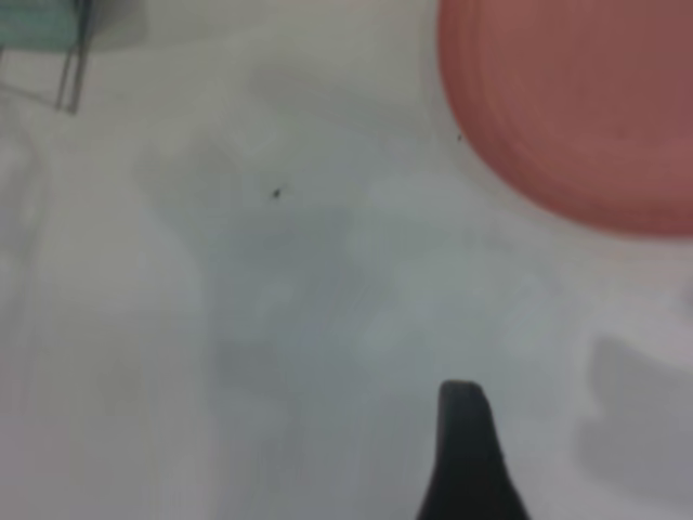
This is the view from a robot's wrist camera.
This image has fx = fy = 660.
Prompt: Estimate the camera's range to pixel x=158, y=407. I need it in mm.
Response: 378

Prompt: How much distance separates the camera from pixel x=366, y=395? I need it in mm.
Response: 324

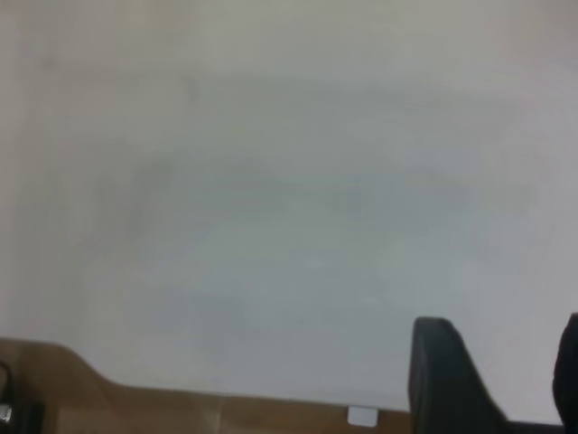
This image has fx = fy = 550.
Prompt: Estimate the camera's range to pixel x=245, y=40. I need it in mm.
Response: 505

Prompt: How much distance separates the camera from pixel x=197, y=205? I need it in mm.
Response: 447

